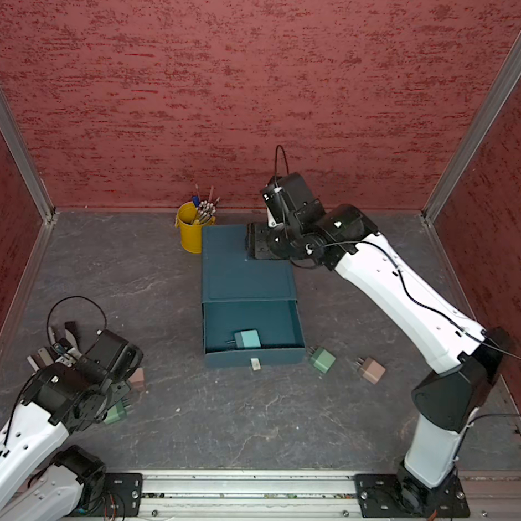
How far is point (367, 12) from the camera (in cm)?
82.9
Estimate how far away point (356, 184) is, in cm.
119.7
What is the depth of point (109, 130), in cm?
105.6
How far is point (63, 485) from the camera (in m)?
0.616
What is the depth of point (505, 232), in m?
0.956
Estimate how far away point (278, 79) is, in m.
0.940
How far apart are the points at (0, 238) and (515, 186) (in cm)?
124.4
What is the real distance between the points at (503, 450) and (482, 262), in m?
0.445
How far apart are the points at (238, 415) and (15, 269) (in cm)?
71.5
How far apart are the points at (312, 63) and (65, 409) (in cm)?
84.6
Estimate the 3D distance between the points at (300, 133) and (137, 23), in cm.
47.1
